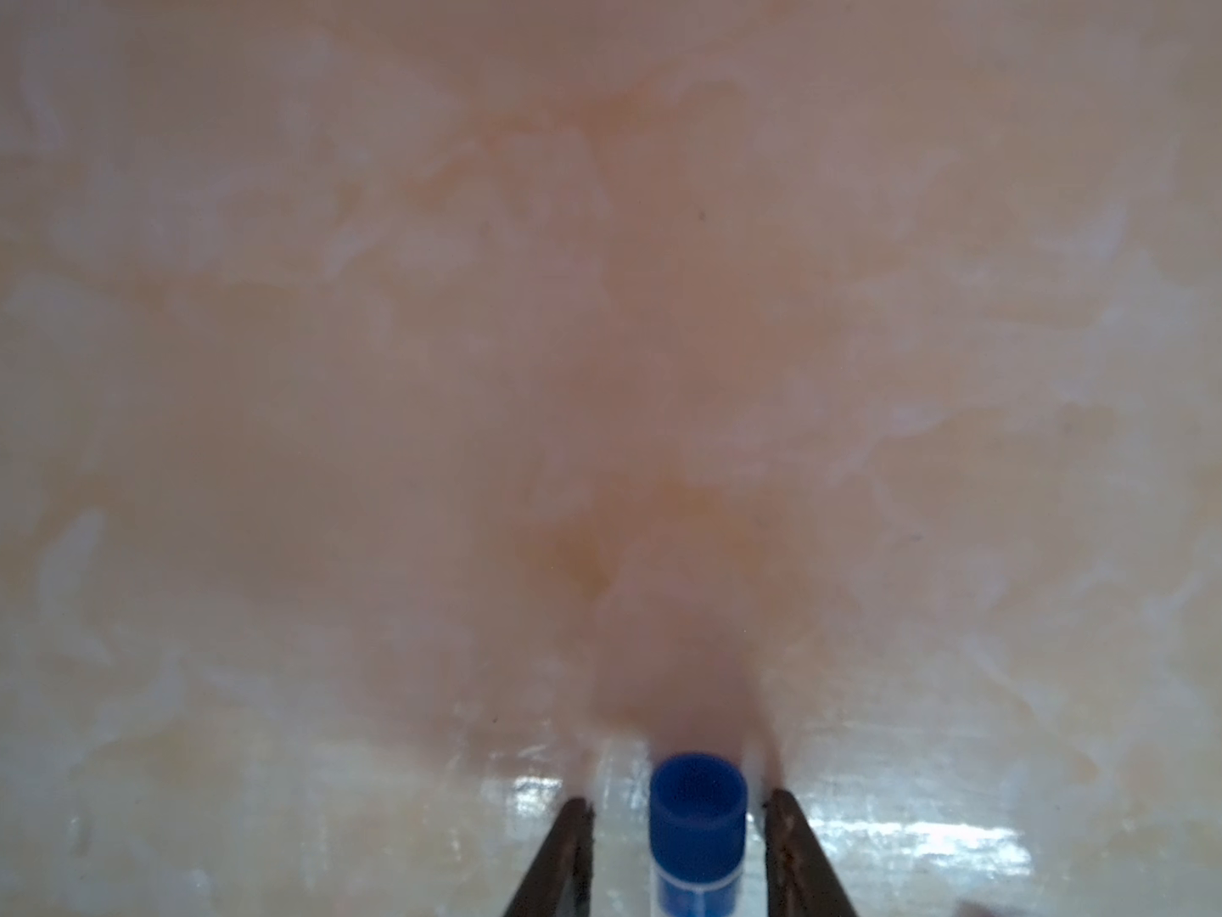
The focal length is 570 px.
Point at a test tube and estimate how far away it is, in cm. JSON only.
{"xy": [697, 787], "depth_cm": 9.2}
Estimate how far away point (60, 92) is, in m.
0.078
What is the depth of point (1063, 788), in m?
0.094
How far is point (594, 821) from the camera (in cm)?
10.0
